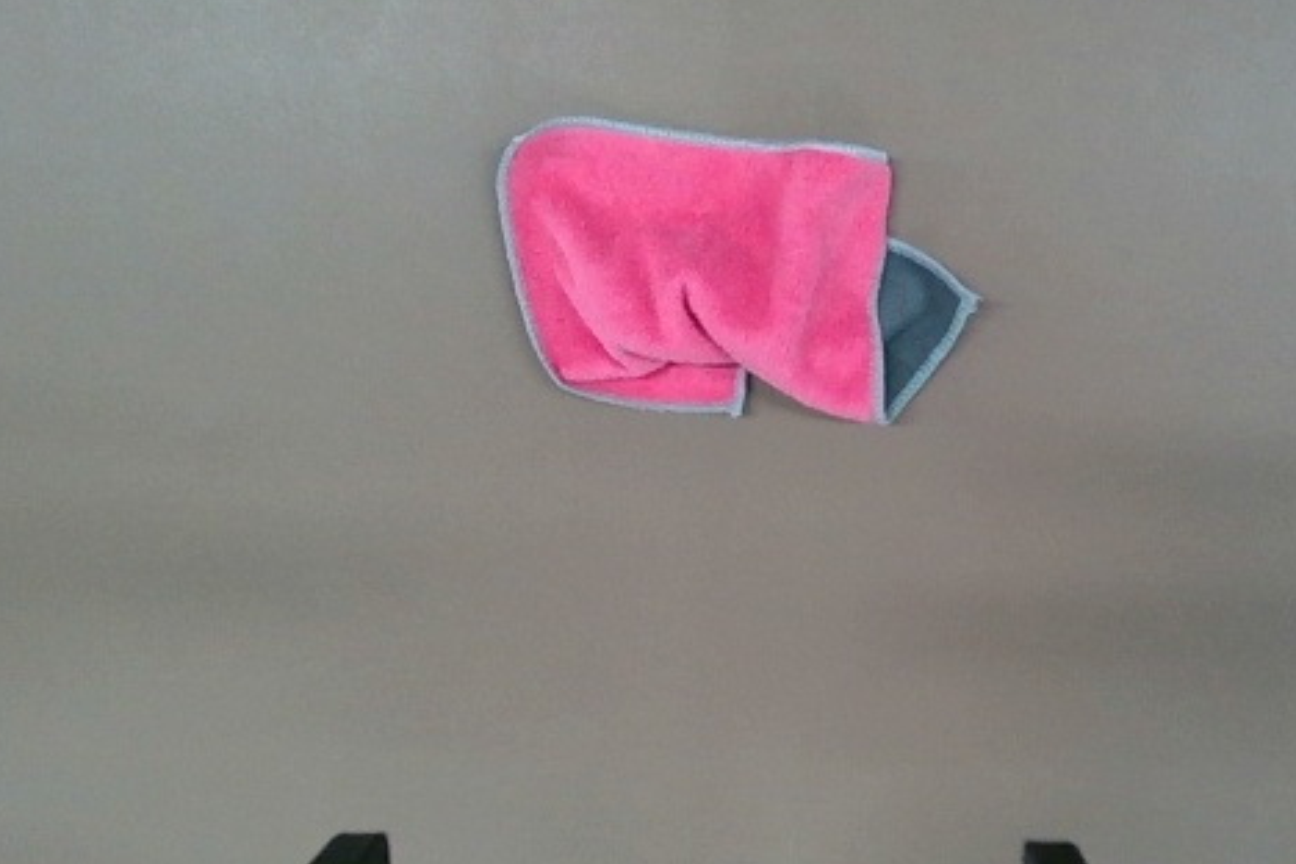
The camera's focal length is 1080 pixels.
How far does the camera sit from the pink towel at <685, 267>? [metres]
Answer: It's roughly 0.543 metres from the lens.
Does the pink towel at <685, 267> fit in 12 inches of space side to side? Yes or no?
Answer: yes
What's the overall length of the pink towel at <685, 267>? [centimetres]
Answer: 24.2 centimetres or so.
